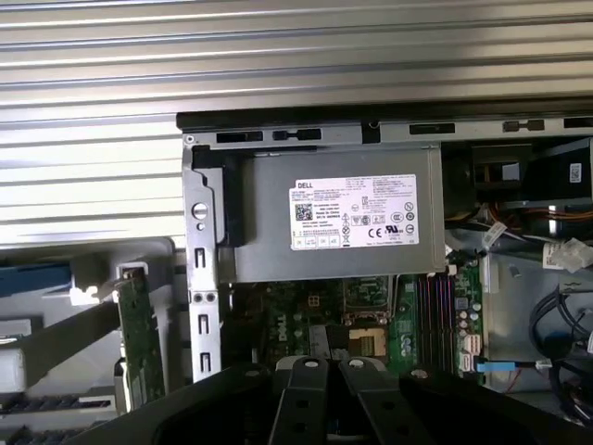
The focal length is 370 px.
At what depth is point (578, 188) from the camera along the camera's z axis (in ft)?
0.765

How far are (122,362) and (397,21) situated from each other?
1.352ft

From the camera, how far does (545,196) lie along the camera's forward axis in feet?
0.872

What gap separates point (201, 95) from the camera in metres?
0.374

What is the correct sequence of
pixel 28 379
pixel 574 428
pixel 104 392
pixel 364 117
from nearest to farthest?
pixel 574 428
pixel 364 117
pixel 28 379
pixel 104 392

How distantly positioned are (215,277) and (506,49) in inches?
14.41

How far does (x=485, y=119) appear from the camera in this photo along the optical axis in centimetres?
21.2

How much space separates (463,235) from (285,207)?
0.775 ft

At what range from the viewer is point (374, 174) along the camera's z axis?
223mm

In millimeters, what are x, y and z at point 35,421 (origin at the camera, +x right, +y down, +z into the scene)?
(-270, 202, 375)

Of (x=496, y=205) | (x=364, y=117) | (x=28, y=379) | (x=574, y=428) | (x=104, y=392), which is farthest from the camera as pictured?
(x=104, y=392)

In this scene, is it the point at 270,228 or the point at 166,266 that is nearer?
the point at 270,228

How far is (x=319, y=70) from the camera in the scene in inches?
14.61

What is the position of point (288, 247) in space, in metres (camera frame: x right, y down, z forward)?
(-0.005, 0.013, 0.223)

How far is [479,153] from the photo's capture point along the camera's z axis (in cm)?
22.3

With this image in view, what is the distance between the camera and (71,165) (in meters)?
0.378

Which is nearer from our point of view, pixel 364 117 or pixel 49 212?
pixel 364 117

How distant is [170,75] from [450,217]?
32.0 centimetres

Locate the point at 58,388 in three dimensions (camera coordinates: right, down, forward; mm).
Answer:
(-247, 168, 375)

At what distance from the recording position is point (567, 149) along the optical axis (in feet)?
0.789

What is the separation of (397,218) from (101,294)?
0.214 metres

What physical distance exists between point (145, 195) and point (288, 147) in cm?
22.4

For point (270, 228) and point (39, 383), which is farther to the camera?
point (39, 383)
